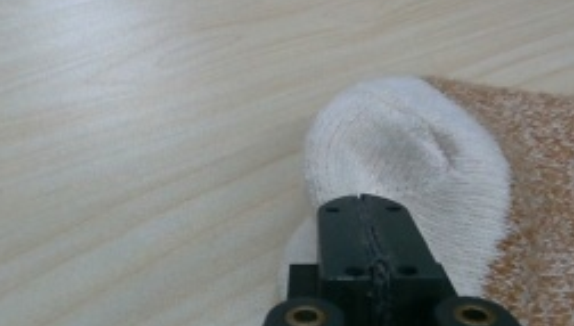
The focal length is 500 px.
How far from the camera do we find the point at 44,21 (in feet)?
0.694

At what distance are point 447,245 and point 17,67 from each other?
168mm

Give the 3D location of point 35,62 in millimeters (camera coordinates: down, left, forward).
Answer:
(-38, 95, 197)

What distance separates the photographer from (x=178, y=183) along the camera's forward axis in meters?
0.164

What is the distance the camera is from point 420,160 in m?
0.158

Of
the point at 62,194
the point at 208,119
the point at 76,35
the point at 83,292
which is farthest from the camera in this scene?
the point at 76,35

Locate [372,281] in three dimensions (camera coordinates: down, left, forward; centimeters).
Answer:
(1.9, -1.4, 7.8)

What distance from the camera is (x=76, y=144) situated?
172 millimetres

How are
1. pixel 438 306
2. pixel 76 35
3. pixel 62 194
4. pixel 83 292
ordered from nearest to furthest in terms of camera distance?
1. pixel 438 306
2. pixel 83 292
3. pixel 62 194
4. pixel 76 35

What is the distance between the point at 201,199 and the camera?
0.160m

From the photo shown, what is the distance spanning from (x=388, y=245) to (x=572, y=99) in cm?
14.6

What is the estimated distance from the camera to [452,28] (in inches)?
8.64

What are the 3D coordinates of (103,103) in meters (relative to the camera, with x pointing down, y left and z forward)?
(-0.021, 0.066, 0.185)

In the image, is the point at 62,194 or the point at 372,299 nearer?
the point at 372,299

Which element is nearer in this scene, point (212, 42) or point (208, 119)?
point (208, 119)

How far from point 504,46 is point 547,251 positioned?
0.109 metres

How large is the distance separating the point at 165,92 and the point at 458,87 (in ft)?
0.370

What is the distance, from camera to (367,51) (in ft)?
0.682

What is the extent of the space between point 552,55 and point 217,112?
0.146m

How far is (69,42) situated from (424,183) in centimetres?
14.8

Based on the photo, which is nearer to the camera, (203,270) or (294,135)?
(203,270)

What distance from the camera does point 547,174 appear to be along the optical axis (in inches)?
6.46

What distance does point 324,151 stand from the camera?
0.524 feet
